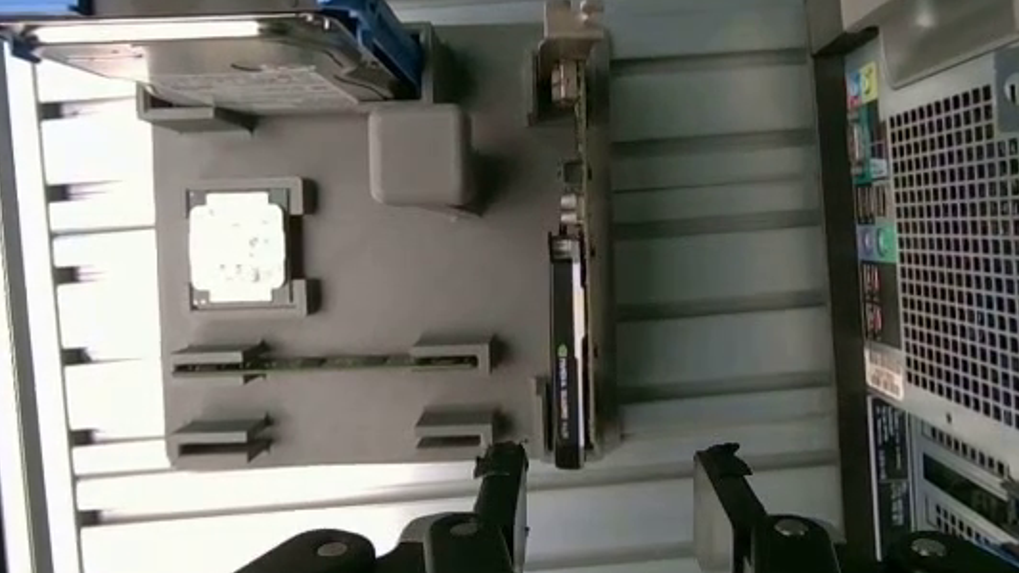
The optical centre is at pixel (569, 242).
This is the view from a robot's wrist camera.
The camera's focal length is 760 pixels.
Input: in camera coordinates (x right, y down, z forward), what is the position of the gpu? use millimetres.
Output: [0, 19, 285]
